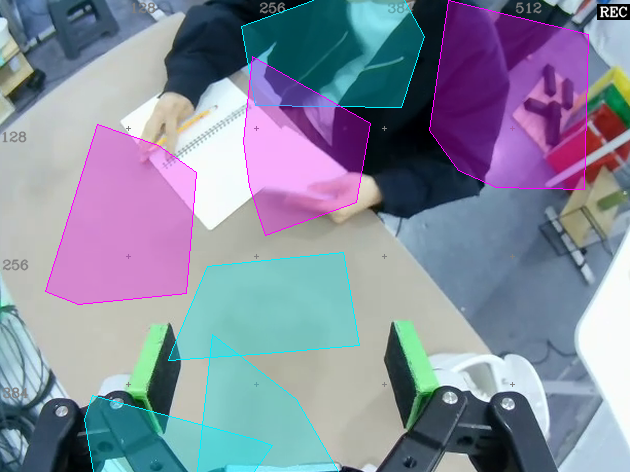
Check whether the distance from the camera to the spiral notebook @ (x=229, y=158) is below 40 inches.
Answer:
yes
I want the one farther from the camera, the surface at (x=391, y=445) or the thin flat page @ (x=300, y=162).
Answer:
the thin flat page @ (x=300, y=162)
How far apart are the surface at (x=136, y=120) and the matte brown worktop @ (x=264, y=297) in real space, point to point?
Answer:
15.5 inches
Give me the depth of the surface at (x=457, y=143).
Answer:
23.5 inches
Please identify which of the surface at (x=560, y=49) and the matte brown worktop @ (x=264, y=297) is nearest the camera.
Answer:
the matte brown worktop @ (x=264, y=297)
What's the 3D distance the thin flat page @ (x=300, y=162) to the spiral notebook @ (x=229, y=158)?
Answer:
4.8 inches
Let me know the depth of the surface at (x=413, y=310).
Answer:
23.3 inches
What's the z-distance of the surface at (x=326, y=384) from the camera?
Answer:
21.3 inches
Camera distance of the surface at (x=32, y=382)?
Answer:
22.8 inches
